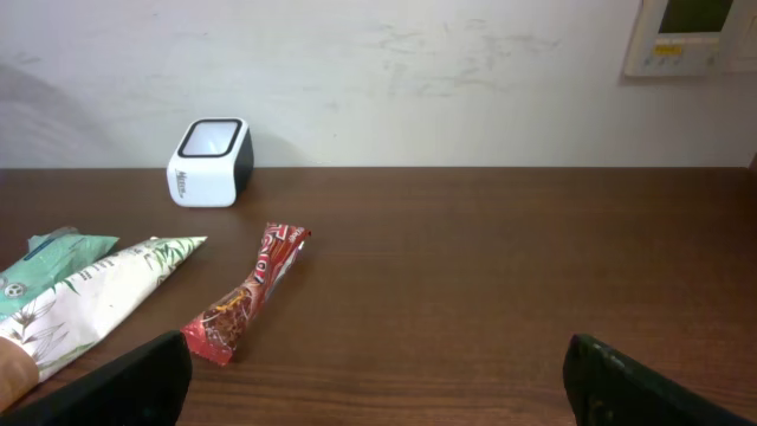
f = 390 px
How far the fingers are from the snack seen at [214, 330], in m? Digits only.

0.253

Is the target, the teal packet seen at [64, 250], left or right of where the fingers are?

left

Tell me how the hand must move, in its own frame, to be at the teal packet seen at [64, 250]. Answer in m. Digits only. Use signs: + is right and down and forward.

(-0.311, 0.121, 0.254)

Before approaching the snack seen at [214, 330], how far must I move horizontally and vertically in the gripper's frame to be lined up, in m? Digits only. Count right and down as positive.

(-0.129, 0.142)

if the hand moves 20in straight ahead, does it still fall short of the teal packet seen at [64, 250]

nope

